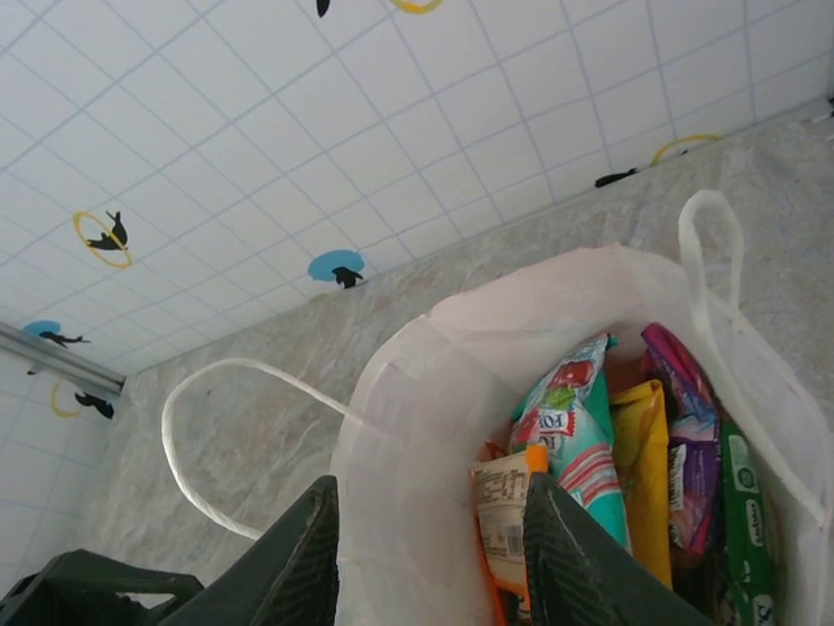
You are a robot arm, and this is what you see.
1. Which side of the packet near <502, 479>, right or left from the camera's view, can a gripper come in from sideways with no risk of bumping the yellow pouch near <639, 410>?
left
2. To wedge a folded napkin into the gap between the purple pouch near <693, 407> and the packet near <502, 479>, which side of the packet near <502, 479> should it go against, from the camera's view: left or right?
right
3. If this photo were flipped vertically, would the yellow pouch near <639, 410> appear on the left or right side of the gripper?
right
